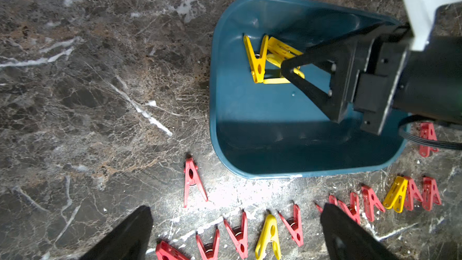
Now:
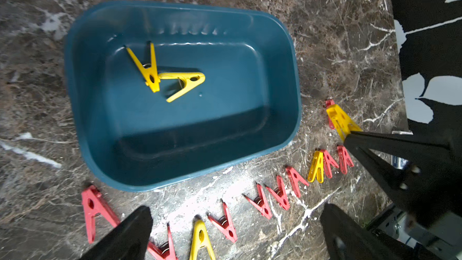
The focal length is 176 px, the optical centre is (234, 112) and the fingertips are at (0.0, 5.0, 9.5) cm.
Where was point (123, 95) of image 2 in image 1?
[229, 80]
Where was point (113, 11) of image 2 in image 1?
[253, 3]
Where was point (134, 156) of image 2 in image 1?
[228, 141]
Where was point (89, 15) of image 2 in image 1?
[237, 4]
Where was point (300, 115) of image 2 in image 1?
[402, 145]
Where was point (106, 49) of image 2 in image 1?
[225, 35]
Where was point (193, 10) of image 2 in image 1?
[312, 6]
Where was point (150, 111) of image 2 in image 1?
[247, 101]
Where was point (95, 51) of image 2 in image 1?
[223, 36]
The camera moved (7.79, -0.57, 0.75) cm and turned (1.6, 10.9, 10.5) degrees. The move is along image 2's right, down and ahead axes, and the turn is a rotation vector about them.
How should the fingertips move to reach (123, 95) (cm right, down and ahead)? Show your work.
In image 1: (229, 80)
Lens distortion: small
With the camera's turn undone = (229, 80) rotated by (-1.6, -10.9, -10.5) degrees = (190, 89)
Parallax in x = 190 - 123 = 67 px
Pixels from centre = 190 - 234 = -44 px
Depth = (focal length * move right - pixels from centre * move ahead) / parallax = (176 * 7.79 - (-44) * 0.75) / 67 = (1371.04 - (-33)) / 67 = 1404.04 / 67 = 21.0 cm
Right of the camera = (x - centre x) * depth / focal length = (123 - 234) * 21.0 / 176 = -13.2 cm
Down from the camera = (y - centre y) * depth / focal length = (95 - 112) * 21.0 / 176 = -2.0 cm
From the fingertips = (right, down, depth) - fingertips = (-13.2, -2.0, 21.0) - (0.0, 5.0, 9.5) = (-13.2, -7.0, 11.5) cm
Between the fingers? no
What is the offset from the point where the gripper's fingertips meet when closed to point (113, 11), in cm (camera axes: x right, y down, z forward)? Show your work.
In image 1: (253, 3)
Lens distortion: small
With the camera's turn undone = (253, 3) rotated by (-1.6, -10.9, -10.5) degrees = (200, 10)
Parallax in x = 200 - 113 = 87 px
Pixels from centre = 200 - 234 = -34 px
Depth = (focal length * move right - pixels from centre * move ahead) / parallax = (176 * 7.79 - (-34) * 0.75) / 87 = (1371.04 - (-25.5)) / 87 = 1396.54 / 87 = 16.1 cm
Right of the camera: about -11.1 cm
Down from the camera: about -8.7 cm
From the fingertips = (right, down, depth) - fingertips = (-11.1, -8.7, 16.1) - (0.0, 5.0, 9.5) = (-11.1, -13.7, 6.6) cm
Between the fingers? no
